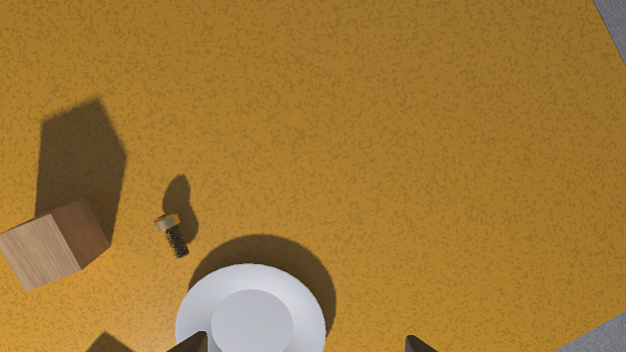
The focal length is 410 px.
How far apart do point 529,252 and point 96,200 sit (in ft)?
1.49

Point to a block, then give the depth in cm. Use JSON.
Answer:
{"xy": [53, 244], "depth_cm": 37.0}

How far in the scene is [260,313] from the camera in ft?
1.46

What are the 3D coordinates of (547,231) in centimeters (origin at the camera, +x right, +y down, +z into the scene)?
(24.6, 5.9, 43.7)

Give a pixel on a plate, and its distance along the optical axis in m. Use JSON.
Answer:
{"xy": [253, 313], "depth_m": 0.446}

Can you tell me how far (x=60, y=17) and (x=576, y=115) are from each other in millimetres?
504

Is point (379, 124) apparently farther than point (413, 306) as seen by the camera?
No

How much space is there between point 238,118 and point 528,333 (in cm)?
39.3

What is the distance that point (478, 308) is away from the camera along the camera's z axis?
45.3cm

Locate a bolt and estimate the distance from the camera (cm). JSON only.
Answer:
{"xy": [172, 233], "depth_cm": 41.1}

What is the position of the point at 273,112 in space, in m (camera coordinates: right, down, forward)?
(-0.039, -0.063, 0.406)

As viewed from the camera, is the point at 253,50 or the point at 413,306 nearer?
the point at 253,50

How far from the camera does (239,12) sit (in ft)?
1.27

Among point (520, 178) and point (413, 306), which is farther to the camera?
point (413, 306)

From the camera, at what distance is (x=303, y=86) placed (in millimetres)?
401

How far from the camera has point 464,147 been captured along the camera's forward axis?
1.366ft

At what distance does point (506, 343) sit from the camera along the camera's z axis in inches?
18.22

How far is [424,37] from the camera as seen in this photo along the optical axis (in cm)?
39.4

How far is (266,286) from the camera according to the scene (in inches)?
17.14

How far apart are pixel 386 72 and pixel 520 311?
299 millimetres
